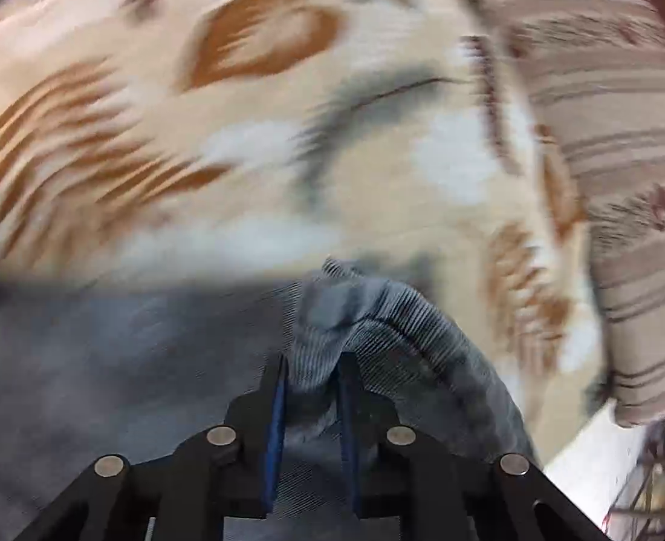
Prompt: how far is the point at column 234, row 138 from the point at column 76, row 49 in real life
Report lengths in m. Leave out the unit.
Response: 0.138

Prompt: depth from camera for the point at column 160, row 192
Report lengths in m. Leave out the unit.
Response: 0.182

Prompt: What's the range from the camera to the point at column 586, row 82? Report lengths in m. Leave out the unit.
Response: 0.336

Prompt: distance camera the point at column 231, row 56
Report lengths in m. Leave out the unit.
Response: 0.227

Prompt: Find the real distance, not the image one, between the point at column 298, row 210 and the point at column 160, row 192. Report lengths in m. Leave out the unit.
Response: 0.079

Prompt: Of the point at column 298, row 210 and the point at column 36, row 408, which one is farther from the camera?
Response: point at column 298, row 210

